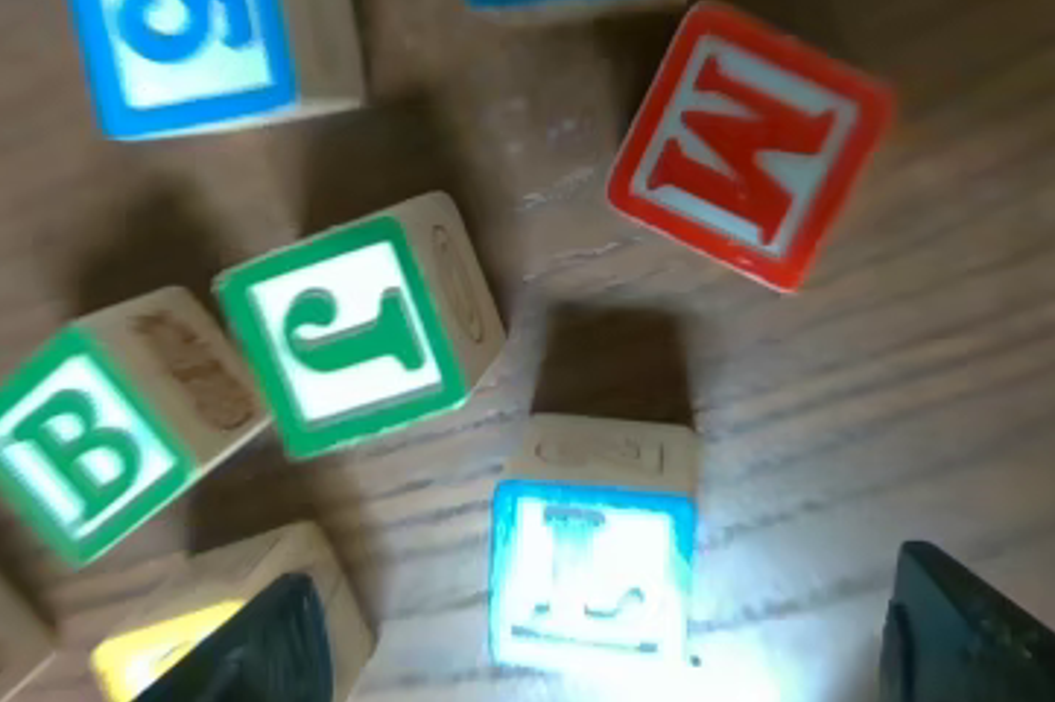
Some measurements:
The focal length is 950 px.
Q: Judging by the photo, is the green-lettered cube at (363, 317) more to the left or more to the right than the yellow block at (130, 659)?
A. left
B. right
A: B.
Q: Which direction in the image, down or up, should the yellow block at (130, 659) be moved toward the green-lettered cube at (363, 317)?
A. down
B. up
A: B.
Q: Would the green-lettered cube at (363, 317) be narrow enough to fit between fingers spread 0.02 meters apart?
A. No
B. Yes
A: A.
